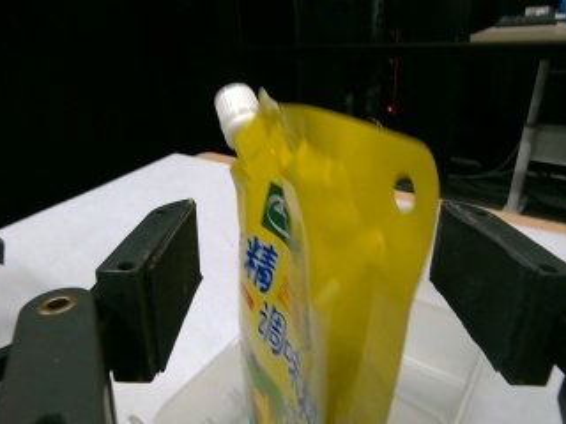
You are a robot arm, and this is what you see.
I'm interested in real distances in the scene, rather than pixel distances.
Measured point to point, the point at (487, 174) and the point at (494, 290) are 84.4 inches apart.
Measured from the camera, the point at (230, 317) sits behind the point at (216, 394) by 4.1 inches.
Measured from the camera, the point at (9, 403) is 1.9 inches away.
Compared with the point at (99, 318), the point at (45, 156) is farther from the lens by 39.7 inches.
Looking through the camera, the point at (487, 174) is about 77.2 inches away.
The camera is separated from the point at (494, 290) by 3.1 inches.
